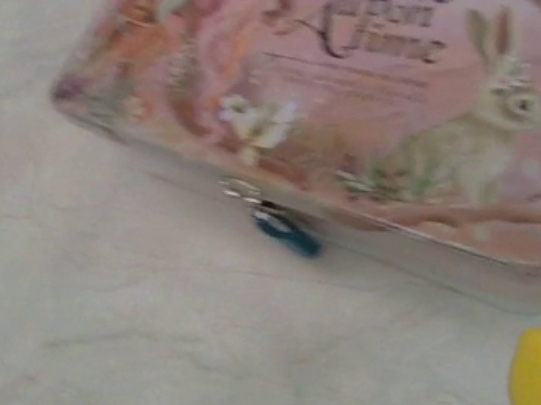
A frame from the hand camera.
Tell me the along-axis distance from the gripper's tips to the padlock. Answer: 0.17 m
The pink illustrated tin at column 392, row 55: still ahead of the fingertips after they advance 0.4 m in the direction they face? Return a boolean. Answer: False
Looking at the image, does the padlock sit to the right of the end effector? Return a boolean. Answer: True
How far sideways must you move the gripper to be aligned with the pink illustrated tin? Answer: Right by 0.07 m
